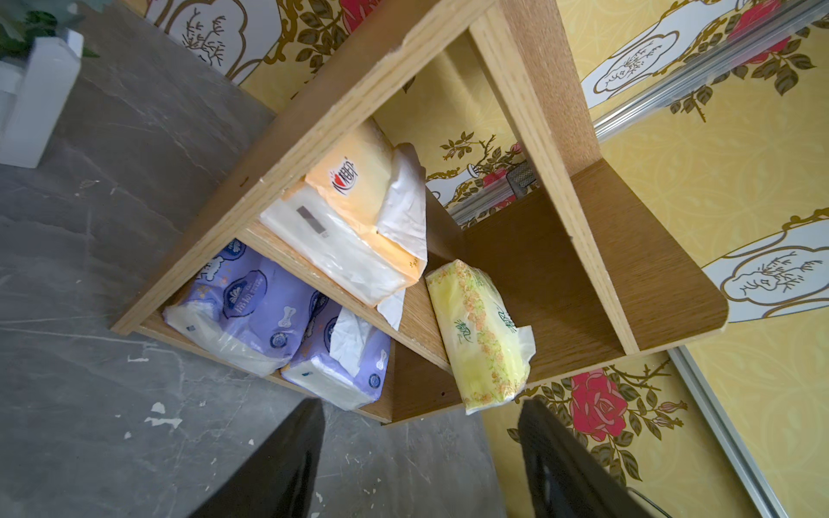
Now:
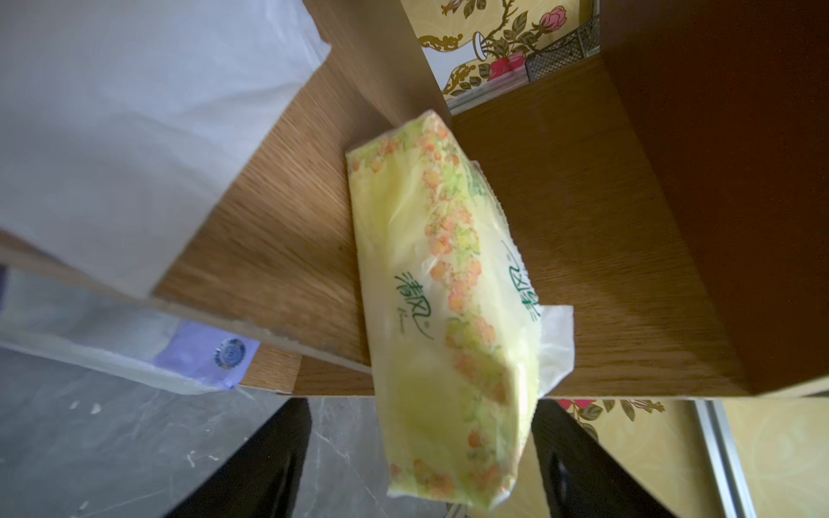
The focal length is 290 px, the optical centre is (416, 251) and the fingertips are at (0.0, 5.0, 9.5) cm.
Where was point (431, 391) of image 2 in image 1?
[475, 362]
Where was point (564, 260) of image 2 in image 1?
[538, 307]
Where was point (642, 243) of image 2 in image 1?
[573, 292]
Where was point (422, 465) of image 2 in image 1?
[477, 393]
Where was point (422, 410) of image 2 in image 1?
[473, 371]
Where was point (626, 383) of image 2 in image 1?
[575, 363]
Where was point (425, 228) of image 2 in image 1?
[462, 302]
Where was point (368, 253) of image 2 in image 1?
[441, 315]
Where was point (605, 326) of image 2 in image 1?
[562, 337]
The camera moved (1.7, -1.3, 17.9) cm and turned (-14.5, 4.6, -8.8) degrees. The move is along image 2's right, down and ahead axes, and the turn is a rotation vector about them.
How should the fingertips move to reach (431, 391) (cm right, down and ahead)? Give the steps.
Same point in image 1: (475, 362)
Lens distortion: small, but non-square pixels can throw off triangulation
Estimated depth ≈ 9.5 cm
Right of the camera ≈ 0.5 cm
Down from the camera ≈ 4.3 cm
Offset = (right, down, depth) - fingertips = (0.5, 4.3, 9.5) - (0.0, 5.0, 9.5) = (0.5, -0.7, 0.0) cm
Between the fingers? yes
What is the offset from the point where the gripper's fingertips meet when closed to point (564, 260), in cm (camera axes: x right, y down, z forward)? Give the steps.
Same point in image 1: (538, 307)
Lens distortion: small
Corrected for the turn = (538, 307) rotated by (14.5, -4.6, 8.8) degrees = (505, 248)
Disparity in x = 505 - 564 = -59 px
Pixels from centre = 505 - 416 = 89 px
Depth = (focal length × move right - pixels from centre × move ahead) / disparity = (290 × 1.7 - 89 × 17.9) / (-59) = (493 - 1593.1) / (-59) = -1100.1 / (-59) = 18.6 cm
Right of the camera = (x - centre x) × depth / focal length = (564 - 416) × 18.6 / 290 = 9.5 cm
Down from the camera = (y - centre y) × depth / focal length = (260 - 251) × 18.6 / 290 = 0.6 cm
Offset = (right, down, depth) - fingertips = (9.5, 0.6, 18.6) - (0.0, 5.0, 9.5) = (9.5, -4.4, 9.1) cm
Between the fingers? no
